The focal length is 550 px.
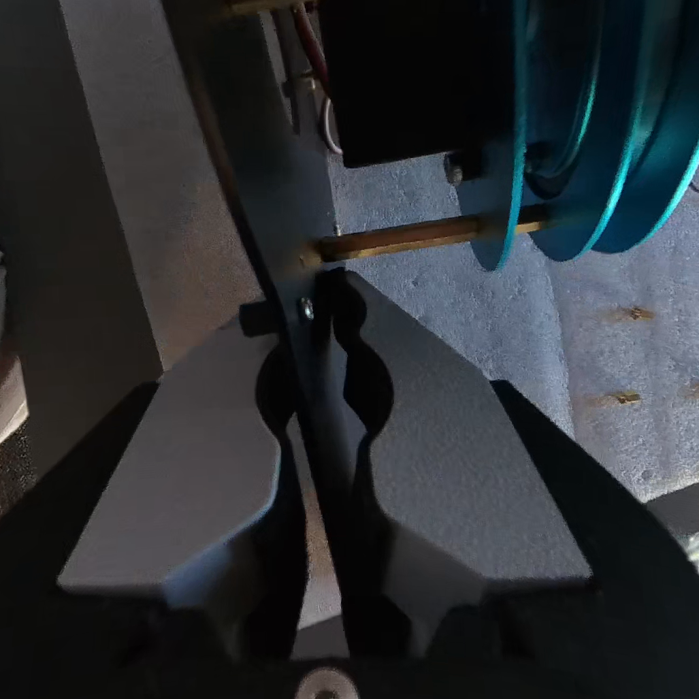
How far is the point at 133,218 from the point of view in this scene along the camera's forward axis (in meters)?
0.199

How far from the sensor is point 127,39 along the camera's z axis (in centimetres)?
18.6

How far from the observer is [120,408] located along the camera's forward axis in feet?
0.295

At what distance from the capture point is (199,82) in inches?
2.71

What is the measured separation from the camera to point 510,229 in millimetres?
103

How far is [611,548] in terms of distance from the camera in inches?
2.76

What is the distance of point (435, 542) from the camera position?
2.75 inches

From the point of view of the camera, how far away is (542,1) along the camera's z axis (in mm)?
97

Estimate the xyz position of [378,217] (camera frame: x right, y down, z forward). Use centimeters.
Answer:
(1.1, -5.6, 22.3)

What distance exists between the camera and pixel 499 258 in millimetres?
113
